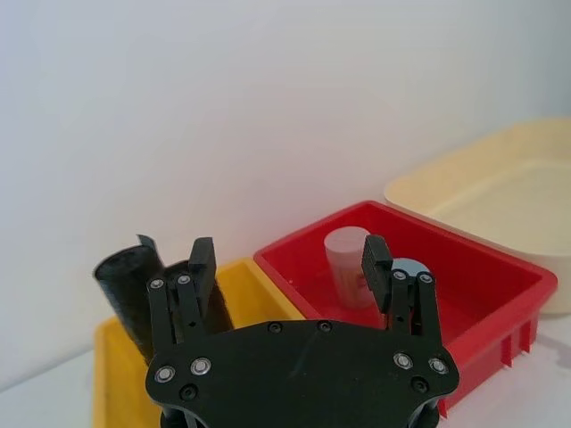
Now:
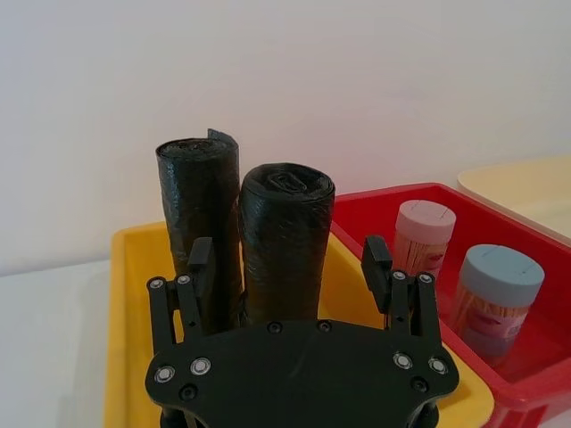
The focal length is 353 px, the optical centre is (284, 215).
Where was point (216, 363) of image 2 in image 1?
on the gripper
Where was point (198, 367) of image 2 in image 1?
on the gripper
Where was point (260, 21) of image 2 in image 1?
[146, 104]
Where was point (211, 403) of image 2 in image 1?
on the gripper
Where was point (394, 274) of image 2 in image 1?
on the gripper
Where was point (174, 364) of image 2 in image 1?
on the gripper
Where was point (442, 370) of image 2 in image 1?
on the gripper
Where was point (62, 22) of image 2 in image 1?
out of view
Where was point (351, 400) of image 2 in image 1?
on the gripper
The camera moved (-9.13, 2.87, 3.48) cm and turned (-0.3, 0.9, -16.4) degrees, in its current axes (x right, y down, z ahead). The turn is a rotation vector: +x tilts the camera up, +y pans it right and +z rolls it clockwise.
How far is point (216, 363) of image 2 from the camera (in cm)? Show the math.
In image 1: it moves with the camera, so can't triangulate
Depth by eye ≈ 11.0 cm
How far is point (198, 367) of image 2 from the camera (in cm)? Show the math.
In image 1: it moves with the camera, so can't triangulate
Depth by eye ≈ 10.8 cm
